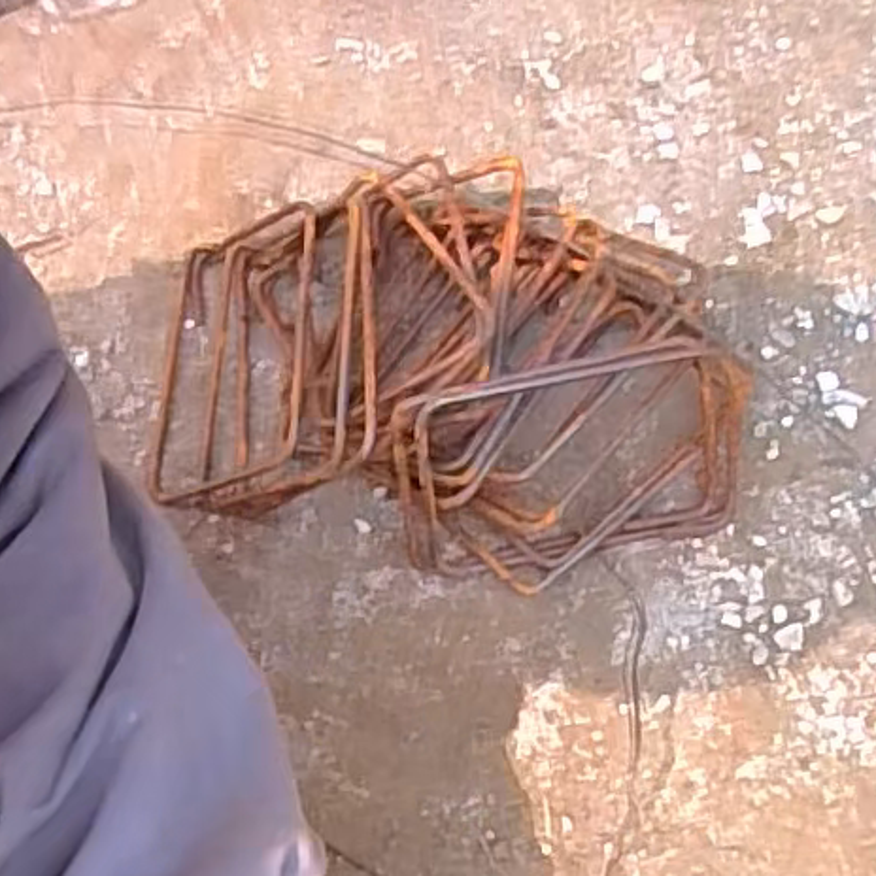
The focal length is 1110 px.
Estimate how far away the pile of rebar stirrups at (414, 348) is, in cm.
53.4
